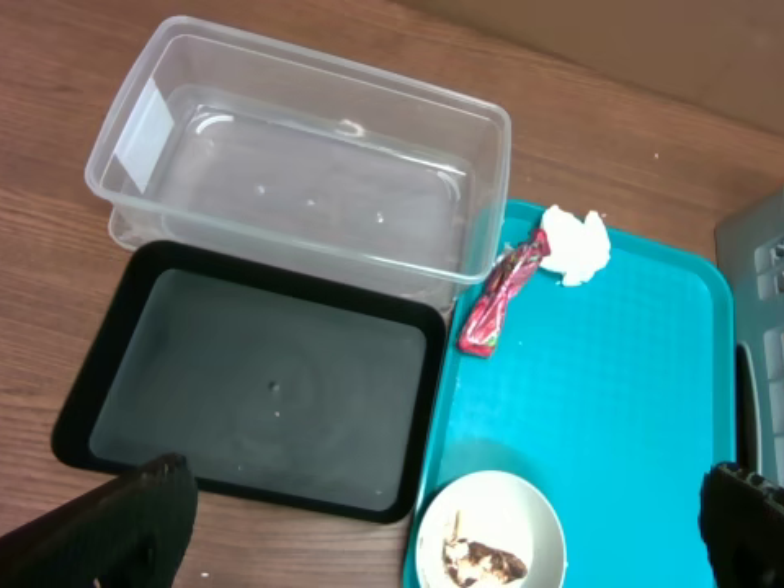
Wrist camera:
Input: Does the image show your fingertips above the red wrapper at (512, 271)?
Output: Nope
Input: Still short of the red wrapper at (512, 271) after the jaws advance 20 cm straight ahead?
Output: Yep
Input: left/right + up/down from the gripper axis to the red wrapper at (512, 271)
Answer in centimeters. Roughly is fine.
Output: Right by 6 cm, down by 13 cm
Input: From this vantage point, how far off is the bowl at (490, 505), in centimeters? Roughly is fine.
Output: Approx. 45 cm
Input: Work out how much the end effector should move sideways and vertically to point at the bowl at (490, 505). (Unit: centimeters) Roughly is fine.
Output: Right by 3 cm, down by 28 cm
